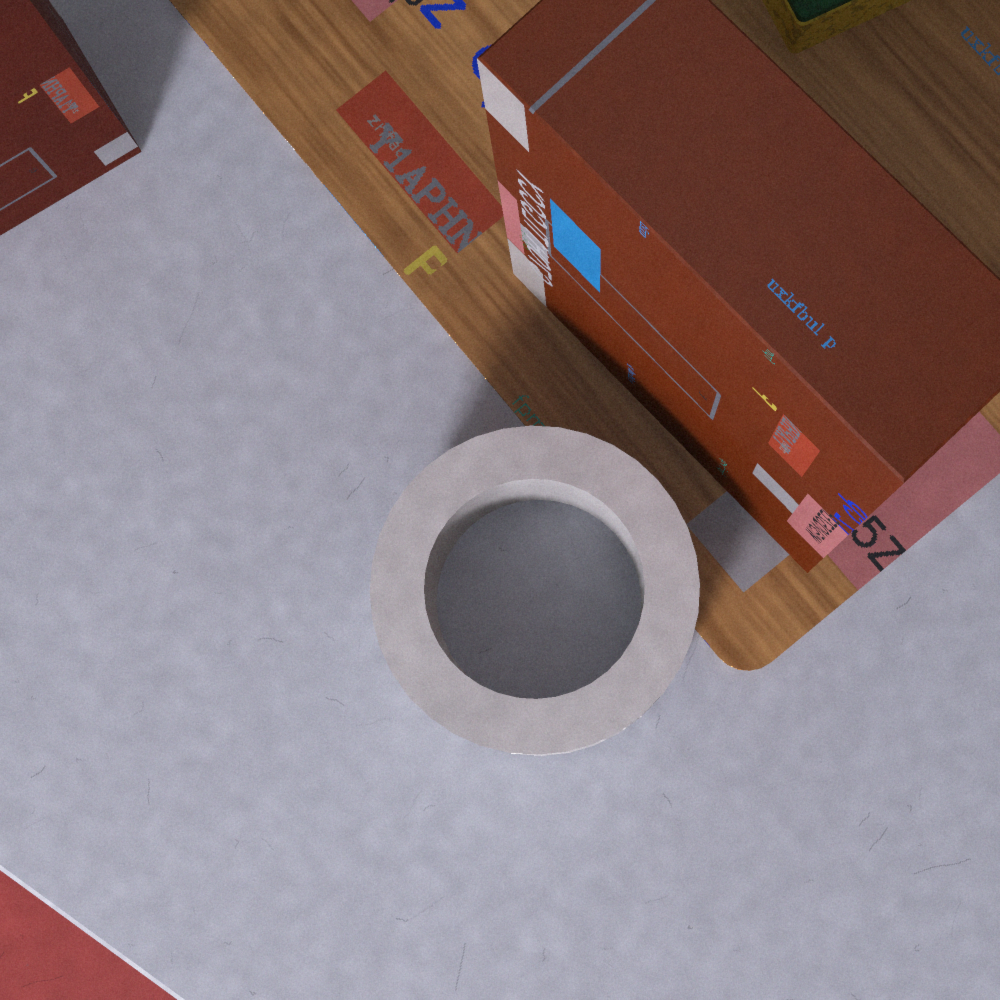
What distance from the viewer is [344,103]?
67.9 centimetres

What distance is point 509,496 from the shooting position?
0.633 meters

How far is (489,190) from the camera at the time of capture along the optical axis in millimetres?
670

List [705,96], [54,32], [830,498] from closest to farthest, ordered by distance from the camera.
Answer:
[705,96], [830,498], [54,32]

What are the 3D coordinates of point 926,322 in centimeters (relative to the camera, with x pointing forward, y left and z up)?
(44.4, -10.9, 4.5)

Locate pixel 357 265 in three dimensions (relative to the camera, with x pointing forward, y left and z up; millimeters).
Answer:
(670, 55, 90)

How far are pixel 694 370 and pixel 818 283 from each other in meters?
0.093

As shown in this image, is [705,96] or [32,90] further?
[32,90]

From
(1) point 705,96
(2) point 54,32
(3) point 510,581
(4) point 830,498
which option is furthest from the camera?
(3) point 510,581

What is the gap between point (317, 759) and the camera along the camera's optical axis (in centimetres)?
64.2

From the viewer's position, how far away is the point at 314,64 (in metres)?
0.682

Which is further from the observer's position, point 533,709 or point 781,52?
point 781,52

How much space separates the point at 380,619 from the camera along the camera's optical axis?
1.964ft

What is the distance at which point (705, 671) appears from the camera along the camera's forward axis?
639 mm

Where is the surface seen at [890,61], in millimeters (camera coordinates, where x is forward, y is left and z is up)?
(669, -150, 169)

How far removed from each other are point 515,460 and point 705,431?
6.6 centimetres

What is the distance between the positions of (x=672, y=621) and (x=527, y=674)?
7.3cm

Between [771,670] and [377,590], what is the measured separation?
15.0 cm

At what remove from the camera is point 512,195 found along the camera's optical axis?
0.557 metres

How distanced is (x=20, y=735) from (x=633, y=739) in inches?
9.00

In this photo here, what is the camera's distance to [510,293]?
2.176ft

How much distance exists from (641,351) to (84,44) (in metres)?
0.274
